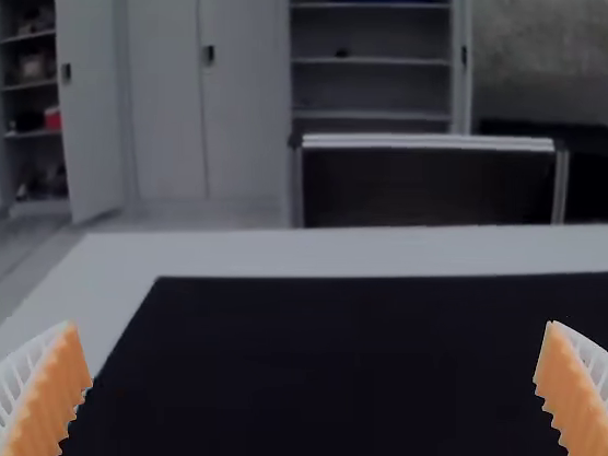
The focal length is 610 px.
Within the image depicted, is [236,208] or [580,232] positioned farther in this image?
[236,208]

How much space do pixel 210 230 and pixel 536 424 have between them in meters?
2.899

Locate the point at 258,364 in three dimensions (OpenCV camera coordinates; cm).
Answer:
(-5.1, 15.3, 66.1)

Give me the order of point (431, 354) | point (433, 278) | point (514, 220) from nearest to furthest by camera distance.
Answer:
point (431, 354)
point (433, 278)
point (514, 220)

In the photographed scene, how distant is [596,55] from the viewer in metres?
3.622

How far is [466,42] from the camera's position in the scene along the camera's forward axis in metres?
3.093

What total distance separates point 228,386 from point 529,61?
3.741 metres

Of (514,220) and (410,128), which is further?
(410,128)

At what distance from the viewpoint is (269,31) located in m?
3.348

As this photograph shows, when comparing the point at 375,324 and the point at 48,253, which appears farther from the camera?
the point at 48,253

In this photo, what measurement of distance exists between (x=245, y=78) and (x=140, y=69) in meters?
0.688

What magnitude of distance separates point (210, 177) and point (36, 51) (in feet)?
5.307

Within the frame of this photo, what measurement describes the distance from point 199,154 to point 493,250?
2884mm

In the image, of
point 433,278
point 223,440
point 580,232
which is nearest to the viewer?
point 223,440

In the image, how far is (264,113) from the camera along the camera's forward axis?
3520mm

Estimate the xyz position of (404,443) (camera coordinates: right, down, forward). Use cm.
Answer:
(9.1, 19.7, 51.6)

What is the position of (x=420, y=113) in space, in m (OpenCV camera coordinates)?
(0.732, -0.727, 3.695)

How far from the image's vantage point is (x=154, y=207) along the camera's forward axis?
380.6cm

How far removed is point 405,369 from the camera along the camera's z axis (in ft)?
2.101

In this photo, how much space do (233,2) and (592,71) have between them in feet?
8.130

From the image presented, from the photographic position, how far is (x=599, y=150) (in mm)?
3179

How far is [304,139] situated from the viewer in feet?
5.520

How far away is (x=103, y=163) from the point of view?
138.94 inches
